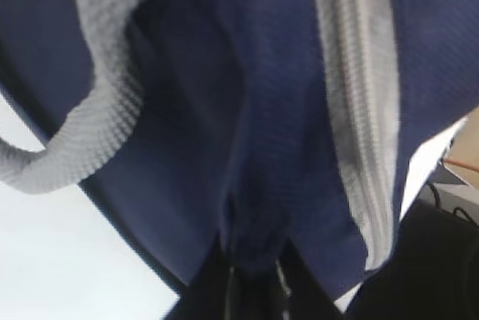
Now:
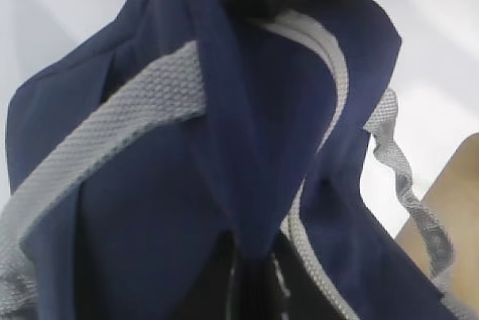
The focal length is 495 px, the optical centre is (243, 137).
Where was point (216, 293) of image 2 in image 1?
on the gripper
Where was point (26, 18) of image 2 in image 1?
out of view
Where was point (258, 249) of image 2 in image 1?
on the gripper
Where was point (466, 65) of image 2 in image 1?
out of view
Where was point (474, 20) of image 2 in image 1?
out of view
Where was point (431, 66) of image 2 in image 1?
out of view
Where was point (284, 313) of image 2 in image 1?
on the gripper
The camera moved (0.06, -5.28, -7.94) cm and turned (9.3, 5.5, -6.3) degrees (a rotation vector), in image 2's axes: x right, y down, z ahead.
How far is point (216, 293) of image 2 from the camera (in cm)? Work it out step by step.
Same point in image 1: it moves with the camera, so can't triangulate
Depth ≈ 8.7 cm
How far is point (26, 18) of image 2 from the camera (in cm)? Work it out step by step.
Same point in image 1: out of view, so can't triangulate
Depth ≈ 38.6 cm
